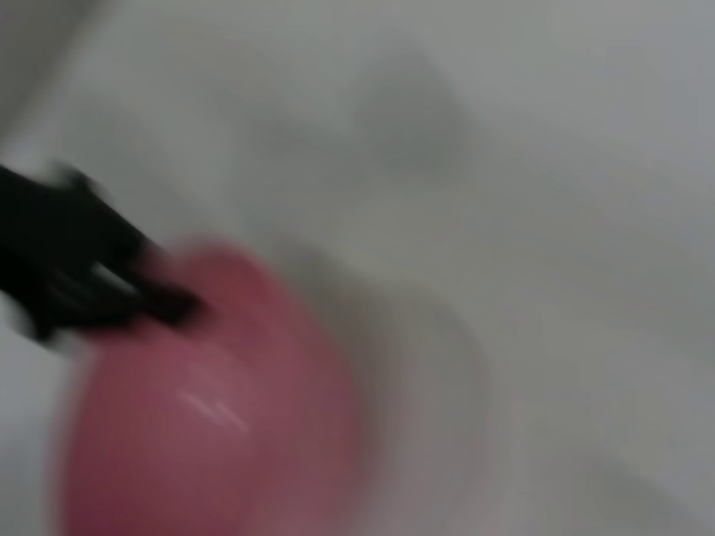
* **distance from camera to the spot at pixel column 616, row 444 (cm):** 28.5
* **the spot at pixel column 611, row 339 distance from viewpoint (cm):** 30.3
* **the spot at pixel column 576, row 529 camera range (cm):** 27.8
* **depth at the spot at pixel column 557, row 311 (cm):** 31.8
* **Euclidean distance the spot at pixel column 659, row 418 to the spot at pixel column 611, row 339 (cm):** 3.4
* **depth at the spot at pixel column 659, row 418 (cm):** 28.2
